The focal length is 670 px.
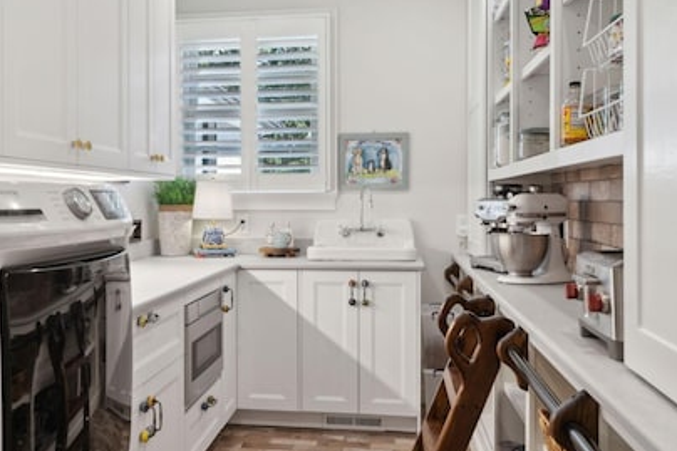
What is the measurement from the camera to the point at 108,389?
1.63 metres

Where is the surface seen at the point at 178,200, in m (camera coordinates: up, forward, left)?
(0.16, 4.11, 1.00)

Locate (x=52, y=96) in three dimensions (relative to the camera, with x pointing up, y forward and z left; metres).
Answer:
(0.43, 2.17, 0.96)

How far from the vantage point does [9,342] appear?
1223 millimetres

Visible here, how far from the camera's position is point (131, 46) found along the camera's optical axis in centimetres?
283

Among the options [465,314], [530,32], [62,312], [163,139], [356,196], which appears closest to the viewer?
[62,312]

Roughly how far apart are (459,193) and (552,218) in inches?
68.5

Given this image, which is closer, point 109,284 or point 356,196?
point 109,284

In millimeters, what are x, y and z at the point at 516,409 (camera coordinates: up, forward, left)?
(-672, 2545, -646)

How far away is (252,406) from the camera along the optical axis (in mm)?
3695

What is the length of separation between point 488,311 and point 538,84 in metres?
0.95

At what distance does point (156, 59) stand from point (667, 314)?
2.66m

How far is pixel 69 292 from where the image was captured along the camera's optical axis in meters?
1.42

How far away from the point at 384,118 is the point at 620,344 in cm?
310

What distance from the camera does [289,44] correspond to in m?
4.25

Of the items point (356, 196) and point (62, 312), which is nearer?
point (62, 312)

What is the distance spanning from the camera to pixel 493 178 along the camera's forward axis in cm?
319

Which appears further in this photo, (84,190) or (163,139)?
(163,139)

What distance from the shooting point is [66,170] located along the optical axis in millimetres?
2354

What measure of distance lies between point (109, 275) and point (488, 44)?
2425 millimetres

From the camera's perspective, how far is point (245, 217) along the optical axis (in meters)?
4.31

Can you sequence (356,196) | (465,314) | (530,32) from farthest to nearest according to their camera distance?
(356,196) > (530,32) > (465,314)

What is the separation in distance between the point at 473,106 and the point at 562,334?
2.56m
